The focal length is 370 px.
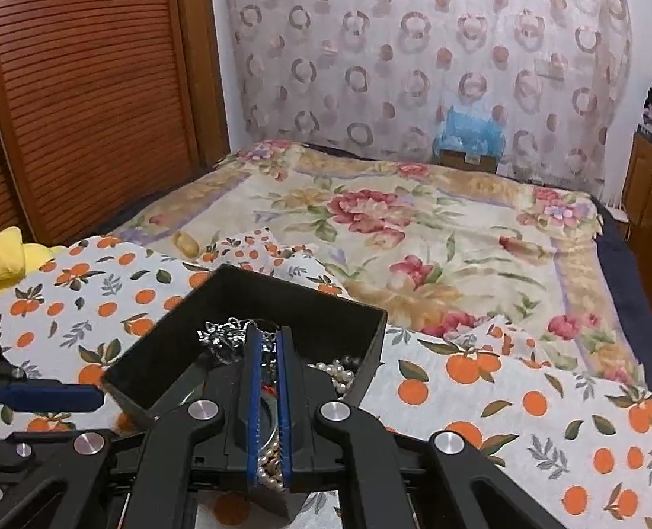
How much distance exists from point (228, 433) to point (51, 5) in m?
1.08

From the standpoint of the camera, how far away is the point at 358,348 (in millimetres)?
236

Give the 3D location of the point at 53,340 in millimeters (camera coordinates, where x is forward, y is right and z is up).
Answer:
(262, -246, -74)

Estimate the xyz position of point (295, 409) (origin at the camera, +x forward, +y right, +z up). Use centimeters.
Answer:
(8.4, -0.7, -3.5)

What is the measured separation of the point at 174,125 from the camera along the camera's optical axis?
1.15m

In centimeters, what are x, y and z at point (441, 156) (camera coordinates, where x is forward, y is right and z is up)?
(173.2, 59.6, 53.2)

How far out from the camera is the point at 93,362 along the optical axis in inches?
9.77

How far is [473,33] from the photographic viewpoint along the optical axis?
147.3 cm

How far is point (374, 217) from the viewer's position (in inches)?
40.02

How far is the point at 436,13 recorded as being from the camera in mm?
1478

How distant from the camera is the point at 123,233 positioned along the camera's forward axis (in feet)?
2.71

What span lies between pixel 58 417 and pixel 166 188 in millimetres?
1043

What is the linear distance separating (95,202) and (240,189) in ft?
1.51

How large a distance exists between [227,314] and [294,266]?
0.41 metres

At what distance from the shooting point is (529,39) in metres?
1.36

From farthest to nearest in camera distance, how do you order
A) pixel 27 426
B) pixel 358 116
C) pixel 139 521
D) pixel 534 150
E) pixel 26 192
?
pixel 358 116, pixel 534 150, pixel 26 192, pixel 27 426, pixel 139 521

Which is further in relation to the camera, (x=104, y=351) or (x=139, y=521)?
(x=104, y=351)

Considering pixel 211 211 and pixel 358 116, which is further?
pixel 358 116

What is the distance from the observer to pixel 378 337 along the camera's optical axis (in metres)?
0.21

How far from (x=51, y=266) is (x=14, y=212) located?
1.902 ft

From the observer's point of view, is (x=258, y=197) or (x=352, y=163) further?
(x=352, y=163)

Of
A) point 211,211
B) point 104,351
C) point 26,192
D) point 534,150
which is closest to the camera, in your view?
point 104,351

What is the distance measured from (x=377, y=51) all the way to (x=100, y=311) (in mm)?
1888
